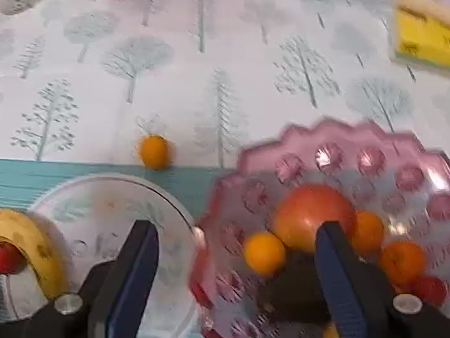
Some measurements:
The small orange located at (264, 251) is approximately 3.2 cm in width.
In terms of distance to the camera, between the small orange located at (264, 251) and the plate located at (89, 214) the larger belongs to the plate.
